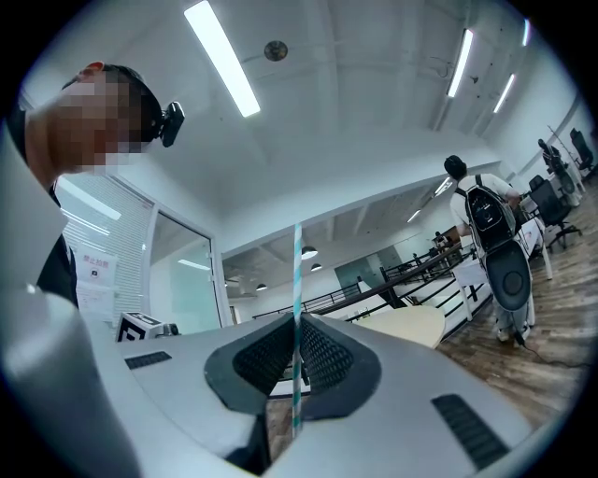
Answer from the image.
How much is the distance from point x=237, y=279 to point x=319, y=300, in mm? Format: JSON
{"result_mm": 3852}
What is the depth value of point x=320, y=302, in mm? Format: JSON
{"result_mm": 6219}
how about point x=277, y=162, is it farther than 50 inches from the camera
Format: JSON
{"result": true}
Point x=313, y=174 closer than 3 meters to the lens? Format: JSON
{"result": true}
